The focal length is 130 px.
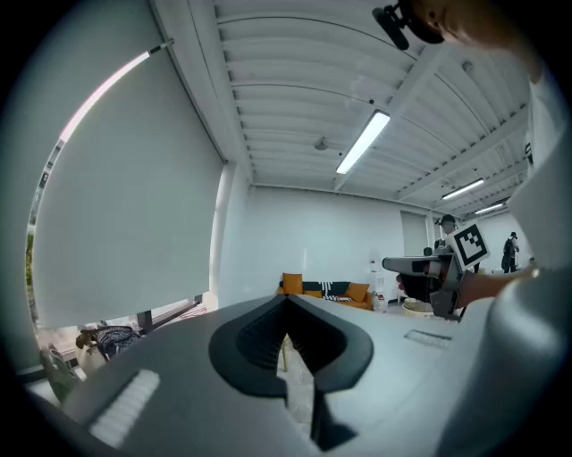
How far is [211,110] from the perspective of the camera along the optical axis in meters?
1.108

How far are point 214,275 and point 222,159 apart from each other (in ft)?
5.717

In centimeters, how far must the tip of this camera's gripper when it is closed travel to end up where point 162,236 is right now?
130.7

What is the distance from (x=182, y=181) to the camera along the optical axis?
3.599 ft

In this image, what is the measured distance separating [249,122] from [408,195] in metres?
3.931

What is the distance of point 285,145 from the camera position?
2.062 m

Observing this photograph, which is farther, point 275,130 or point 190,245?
point 275,130

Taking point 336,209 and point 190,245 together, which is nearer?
point 190,245

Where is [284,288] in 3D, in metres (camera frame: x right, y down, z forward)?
(-0.015, 1.190, 2.473)

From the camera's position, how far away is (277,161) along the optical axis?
97.16 inches

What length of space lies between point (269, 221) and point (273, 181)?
3.049ft

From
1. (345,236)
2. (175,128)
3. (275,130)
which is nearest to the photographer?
(175,128)

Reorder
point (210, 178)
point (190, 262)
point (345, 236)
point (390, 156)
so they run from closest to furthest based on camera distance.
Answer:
1. point (190, 262)
2. point (210, 178)
3. point (390, 156)
4. point (345, 236)

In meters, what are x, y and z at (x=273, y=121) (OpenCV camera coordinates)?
(-0.173, -1.486, 1.603)

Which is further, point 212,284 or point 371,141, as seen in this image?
point 212,284

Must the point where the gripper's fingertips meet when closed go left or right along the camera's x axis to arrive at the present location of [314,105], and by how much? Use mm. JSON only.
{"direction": "right", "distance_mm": 349}

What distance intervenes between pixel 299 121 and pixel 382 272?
3391mm

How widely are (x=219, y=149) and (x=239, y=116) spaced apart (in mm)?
552

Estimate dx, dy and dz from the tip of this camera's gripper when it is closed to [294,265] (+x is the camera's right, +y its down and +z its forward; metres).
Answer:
(0.181, 0.745, 2.638)

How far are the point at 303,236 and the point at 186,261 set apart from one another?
7.289 ft

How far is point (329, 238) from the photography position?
9.596 feet

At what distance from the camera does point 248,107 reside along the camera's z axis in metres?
1.363

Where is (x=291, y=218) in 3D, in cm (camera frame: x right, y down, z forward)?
(14.1, -20.6, 297.6)

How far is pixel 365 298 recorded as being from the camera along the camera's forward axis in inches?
82.21

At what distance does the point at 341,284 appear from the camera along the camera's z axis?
8.750ft

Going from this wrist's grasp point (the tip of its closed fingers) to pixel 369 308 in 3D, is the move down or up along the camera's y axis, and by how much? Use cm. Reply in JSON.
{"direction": "down", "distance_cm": 136.1}

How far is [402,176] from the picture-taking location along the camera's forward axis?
7.800 feet
